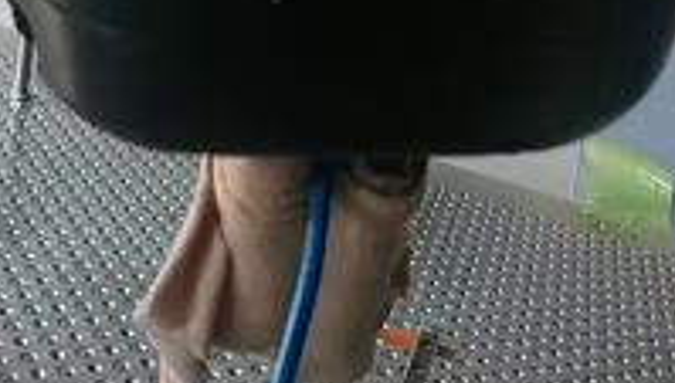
Operator: Is the surface at (469, 313) in front of the surface at (554, 198), as seen from the camera? Return a boolean.
Robot: True
Operator: How far away does the surface at (619, 191) sit from the point where this was shot?
Robot: 93 cm
Operator: Quick one: depth of the surface at (581, 194)?
Robot: 92 cm
Operator: For this image, determine the depth of the surface at (534, 357).
Robot: 61 cm
Operator: I need to know if the surface at (123, 286) is closer than 42 cm to the camera. Return a boolean.
Robot: False
Operator: How far does the surface at (663, 215) lie from the point of view of this shot?
Robot: 91 cm
Operator: Please estimate how far the surface at (469, 313) lies from the surface at (554, 198).
Robot: 27 cm
